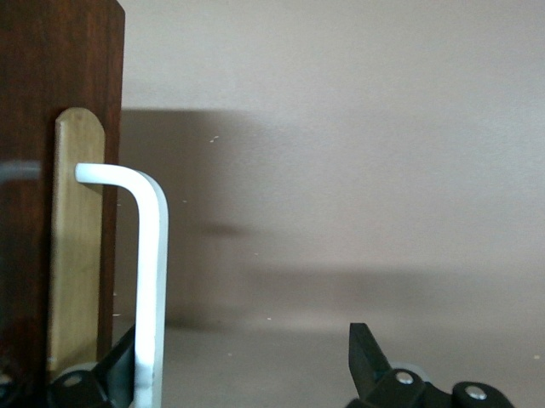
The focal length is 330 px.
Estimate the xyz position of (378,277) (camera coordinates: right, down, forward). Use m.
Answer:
(0.082, 0.055, 0.261)

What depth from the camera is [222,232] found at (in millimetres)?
266

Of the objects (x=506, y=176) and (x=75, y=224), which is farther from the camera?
(x=506, y=176)

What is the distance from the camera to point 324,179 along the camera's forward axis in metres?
0.262

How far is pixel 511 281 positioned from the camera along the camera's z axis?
0.255m

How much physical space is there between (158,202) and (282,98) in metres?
0.175

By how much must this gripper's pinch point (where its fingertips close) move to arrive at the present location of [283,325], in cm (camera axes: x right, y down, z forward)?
(1.7, 3.2, 10.1)

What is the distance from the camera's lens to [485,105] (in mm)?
255

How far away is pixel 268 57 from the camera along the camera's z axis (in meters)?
0.263

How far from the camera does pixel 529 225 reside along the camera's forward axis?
254 millimetres

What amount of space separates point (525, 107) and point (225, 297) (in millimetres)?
279

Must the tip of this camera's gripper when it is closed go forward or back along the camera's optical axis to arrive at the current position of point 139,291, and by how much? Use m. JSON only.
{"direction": "back", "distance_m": 0.045}

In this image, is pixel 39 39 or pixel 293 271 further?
pixel 293 271

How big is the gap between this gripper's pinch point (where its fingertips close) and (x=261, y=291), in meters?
0.102

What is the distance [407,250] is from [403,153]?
7.6cm

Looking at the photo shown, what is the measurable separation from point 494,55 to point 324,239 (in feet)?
0.639

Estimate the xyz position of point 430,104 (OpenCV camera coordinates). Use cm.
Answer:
(12.2, -8.1, 25.7)

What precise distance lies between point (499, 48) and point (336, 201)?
0.173 m

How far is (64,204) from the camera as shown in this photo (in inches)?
4.68

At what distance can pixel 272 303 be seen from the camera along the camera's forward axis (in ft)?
0.871

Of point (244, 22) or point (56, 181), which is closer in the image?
point (56, 181)

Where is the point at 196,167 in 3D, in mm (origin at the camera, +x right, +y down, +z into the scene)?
(-64, -33, 266)

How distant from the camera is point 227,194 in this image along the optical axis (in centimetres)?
26.5

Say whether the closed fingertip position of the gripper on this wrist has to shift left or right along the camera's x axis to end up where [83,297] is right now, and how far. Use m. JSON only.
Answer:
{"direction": "left", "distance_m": 0.065}

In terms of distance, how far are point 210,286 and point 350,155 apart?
0.503 feet
